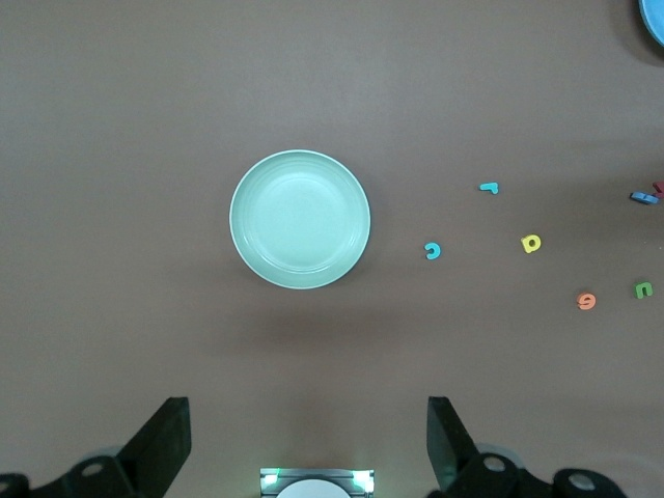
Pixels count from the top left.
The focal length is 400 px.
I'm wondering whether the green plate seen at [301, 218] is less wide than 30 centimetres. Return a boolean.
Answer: True
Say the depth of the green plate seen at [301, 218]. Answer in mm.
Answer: The green plate seen at [301, 218] sits about 585 millimetres away.
